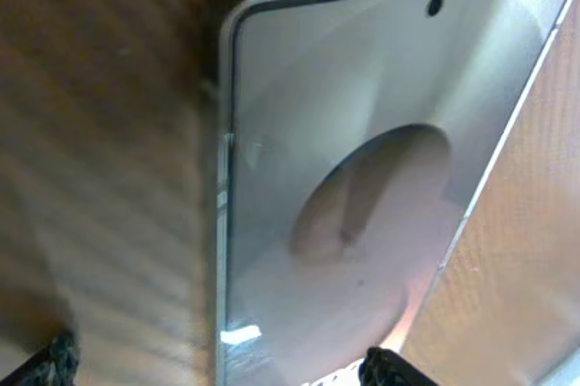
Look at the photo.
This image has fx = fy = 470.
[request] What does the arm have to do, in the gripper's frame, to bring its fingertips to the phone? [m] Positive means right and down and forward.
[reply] (0.026, -0.060, 0.013)
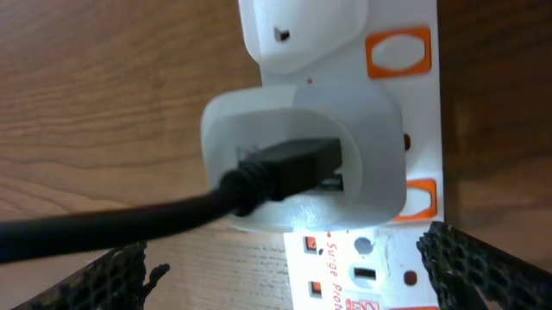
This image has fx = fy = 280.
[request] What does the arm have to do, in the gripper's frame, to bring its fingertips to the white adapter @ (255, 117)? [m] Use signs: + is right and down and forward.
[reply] (-0.005, -0.047, 0.007)
